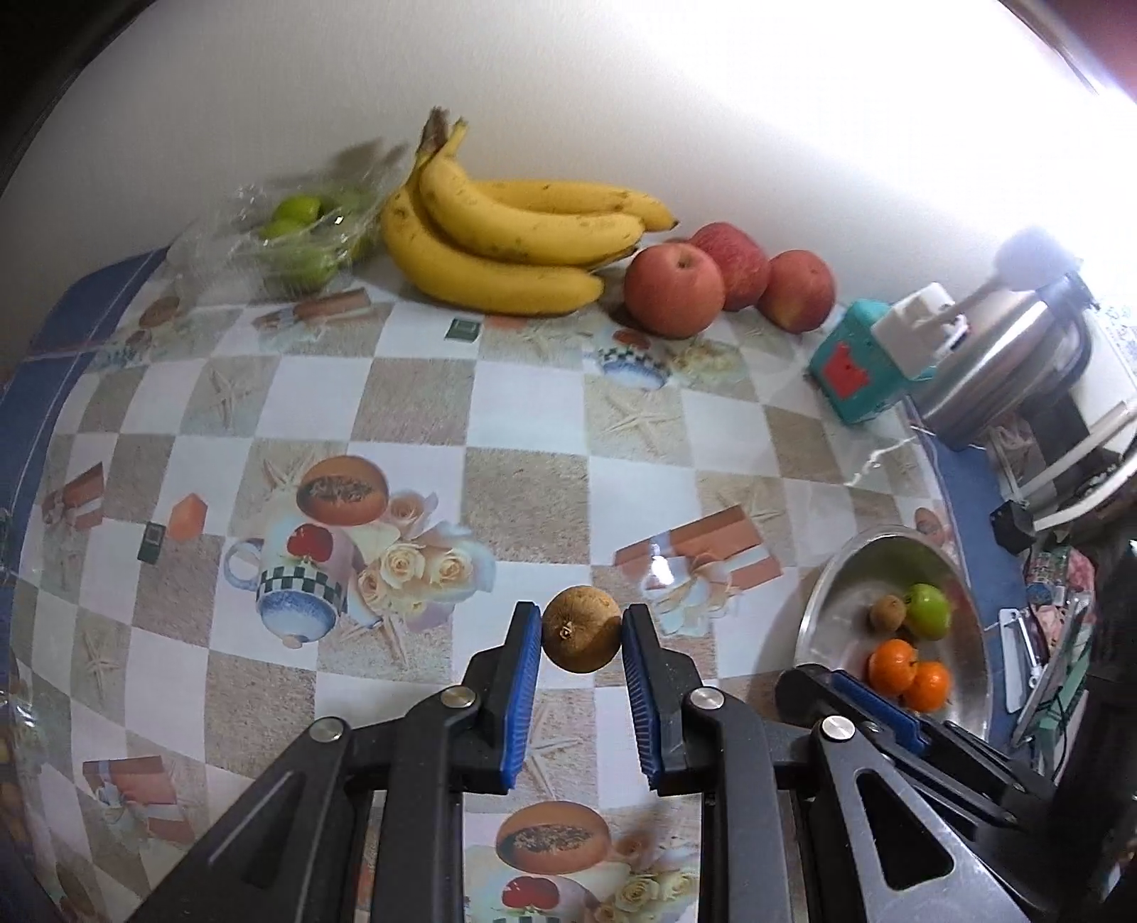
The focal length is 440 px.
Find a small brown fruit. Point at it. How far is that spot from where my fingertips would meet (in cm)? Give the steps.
Where the fingertips would meet: pixel (574, 613), depth ≈ 13.1 cm
Small brown fruit: pixel (582, 616), depth ≈ 12.0 cm
Ahead = object depth - fingertip depth = 12.0 - 13.1 = -1.1 cm
Right of the fingertips ≈ 0.2 cm
Down from the fingertips ≈ -0.2 cm
Distance = √(ahead² + right² + down²) = √((-1.1)² + 0.2² + (-0.2)²) = 1.1 cm
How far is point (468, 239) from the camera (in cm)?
24.6
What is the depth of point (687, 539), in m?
0.24
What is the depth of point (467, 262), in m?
0.26
